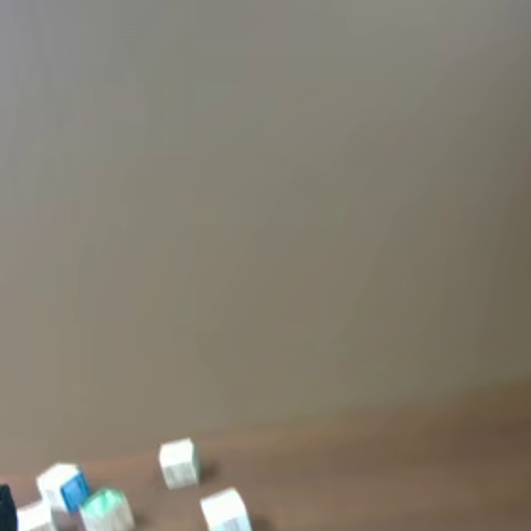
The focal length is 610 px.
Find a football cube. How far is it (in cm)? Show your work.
Pixel: (176, 458)
Edges: (174, 441), (185, 485)
Span in the image = √((185 - 174)² + (485 - 441)²) = 45 px
Actual span ≈ 4.3 cm
Depth = focal length · actual span / span in the image = 610 · 4.3 / 45 = 58.3 cm
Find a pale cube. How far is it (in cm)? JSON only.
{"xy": [226, 514], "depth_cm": 47.5}
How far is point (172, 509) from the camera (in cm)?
54.3
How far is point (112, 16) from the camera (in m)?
0.548
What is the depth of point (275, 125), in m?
0.574
